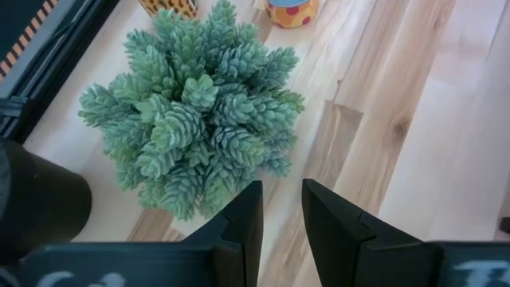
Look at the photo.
To be level with the small spiky green plant, the gripper must still advance 4.2 cm.
Measured left/right from the fingertips, the small spiky green plant sits 4.5 cm to the left.
According to the wrist camera, the small spiky green plant sits relative to the claw's center line at 2.3 cm up.
